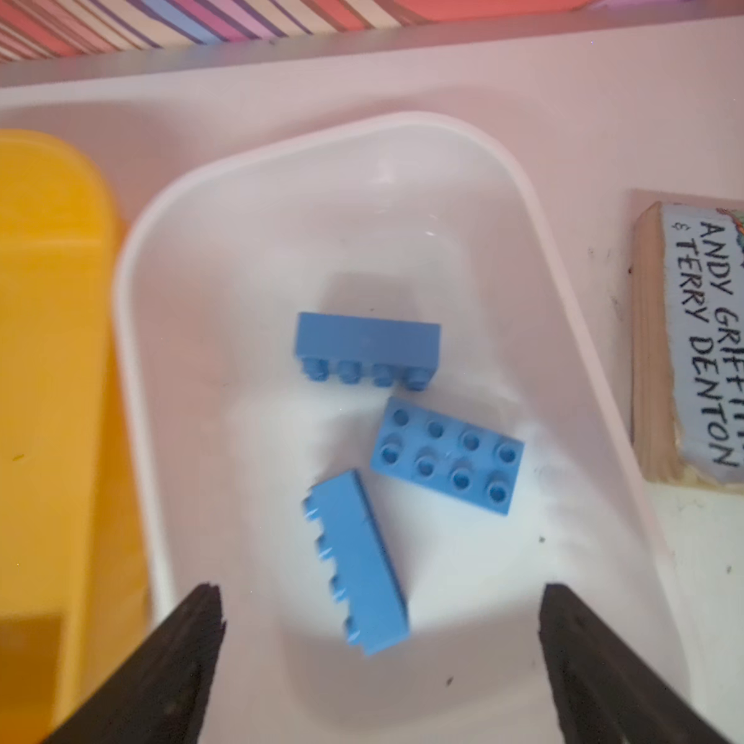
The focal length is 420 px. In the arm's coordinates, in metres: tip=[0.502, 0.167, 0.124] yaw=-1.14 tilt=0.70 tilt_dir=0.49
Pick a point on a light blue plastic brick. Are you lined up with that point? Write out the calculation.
Light blue plastic brick: at (363, 582)
Where the gripper would land if lowered vertically: (379, 550)
Error right in the image: about -0.006 m
Error up in the image: about -0.011 m
Image right, in the arm's axes = (cos(yaw), sin(yaw)) = (cos(-1.14), sin(-1.14)) = (0.418, -0.909)
Image up, in the arm's axes = (-sin(yaw), cos(yaw)) = (0.909, 0.418)
Move = error right * image right + error up * image up = -0.006 * (0.418, -0.909) + (-0.011) * (0.909, 0.418) = (-0.013, 0.001) m
New position = tip + move = (0.502, 0.167) + (-0.013, 0.001) = (0.489, 0.168) m
Distance to move = sqrt((-0.013)^2 + 0.001^2) = 0.013 m
Lined up (within 0.02 m)? 0.013 < 0.02, so yes
